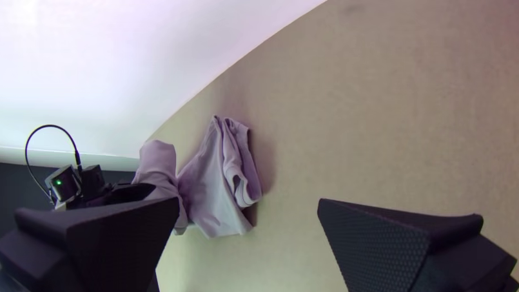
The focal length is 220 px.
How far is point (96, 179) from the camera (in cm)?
34.0
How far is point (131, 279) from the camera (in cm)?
6.2
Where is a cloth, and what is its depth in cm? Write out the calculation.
Location: (218, 185)
Edges: (207, 130), (229, 234)
Size in pixels = √((229 − 207)² + (234 − 130)²) = 106 px
Real size ≈ 19.9 cm
Distance from the camera = focal length × real size ÷ size in pixels = 220 × 19.9 ÷ 106 = 41.3 cm
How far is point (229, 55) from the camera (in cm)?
42.6
